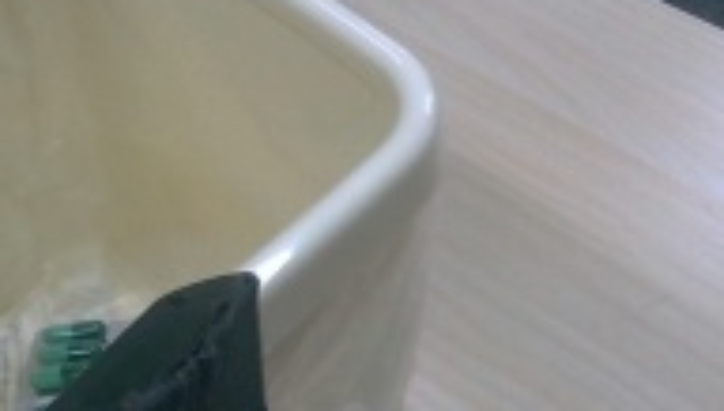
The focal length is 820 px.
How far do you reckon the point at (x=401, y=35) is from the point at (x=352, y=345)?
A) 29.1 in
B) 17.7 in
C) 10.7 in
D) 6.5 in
C
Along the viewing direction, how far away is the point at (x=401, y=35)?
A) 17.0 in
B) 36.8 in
A
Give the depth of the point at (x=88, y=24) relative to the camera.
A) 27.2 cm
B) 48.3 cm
A
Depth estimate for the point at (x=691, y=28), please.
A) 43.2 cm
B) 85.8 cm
A
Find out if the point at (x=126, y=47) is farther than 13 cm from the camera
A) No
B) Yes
B
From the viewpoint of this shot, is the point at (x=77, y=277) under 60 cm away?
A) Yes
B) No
A
